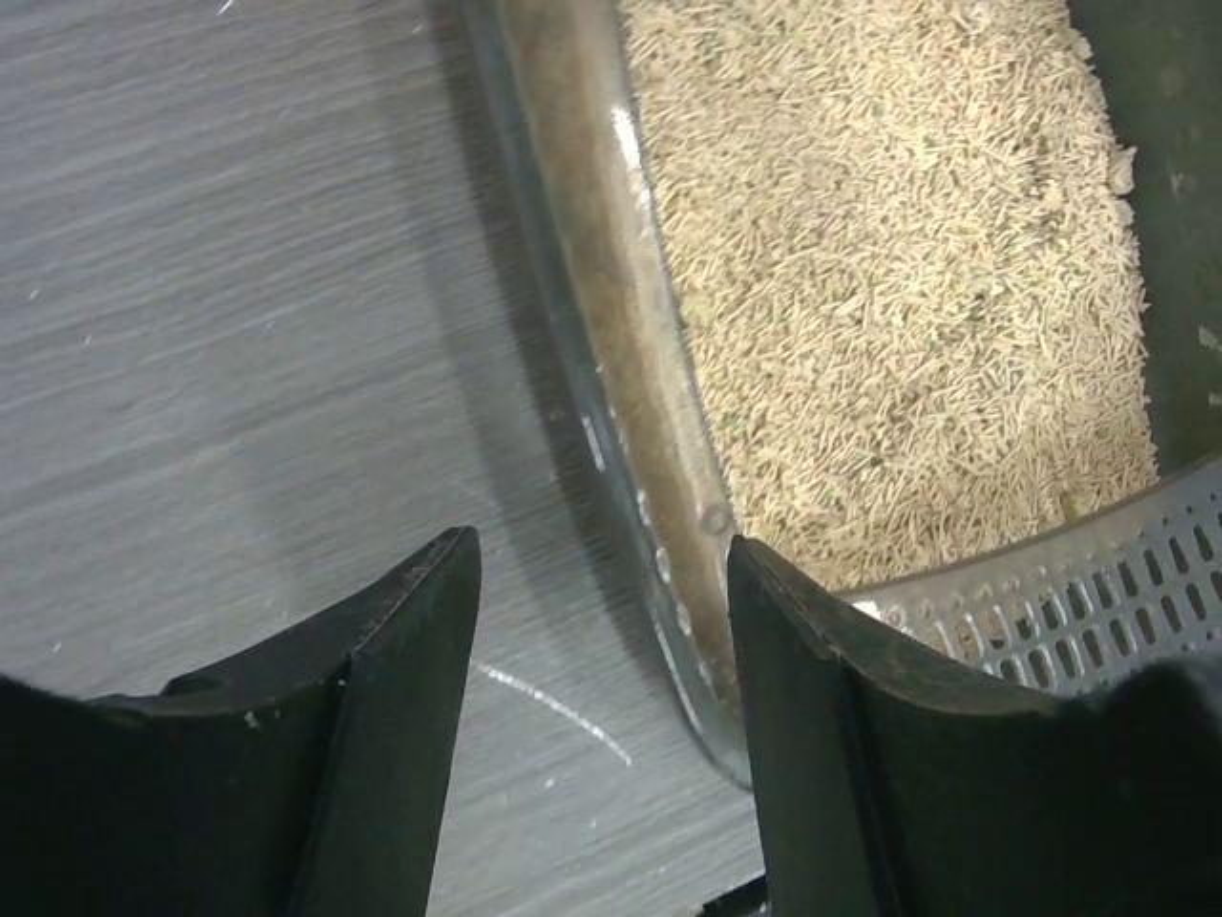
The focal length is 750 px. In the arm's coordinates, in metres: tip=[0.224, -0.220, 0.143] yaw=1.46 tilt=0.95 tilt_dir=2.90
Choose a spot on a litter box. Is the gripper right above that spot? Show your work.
Litter box: pixel (1110, 593)
Where the gripper would land: (536, 527)
Offset right in the picture: about 0.174 m
Offset up in the picture: about -0.018 m
Picture right, in the arm's axes = (cos(yaw), sin(yaw)) = (cos(1.46), sin(1.46)) = (0.111, 0.994)
Picture up, in the arm's axes = (-sin(yaw), cos(yaw)) = (-0.994, 0.111)
Move = offset right * picture right + offset up * picture up = 0.174 * (0.111, 0.994) + (-0.018) * (-0.994, 0.111) = (0.037, 0.171) m
New position = tip + move = (0.224, -0.220) + (0.037, 0.171) = (0.261, -0.049) m
Distance to move = sqrt(0.037^2 + 0.171^2) = 0.175 m
Lined up (within 0.02 m)? 0.175 >= 0.02, so no
